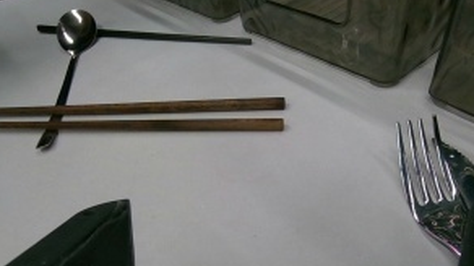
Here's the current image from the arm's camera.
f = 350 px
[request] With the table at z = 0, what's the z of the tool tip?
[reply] 48 mm
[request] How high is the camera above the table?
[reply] 139 mm
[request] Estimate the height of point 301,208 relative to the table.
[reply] 0 mm
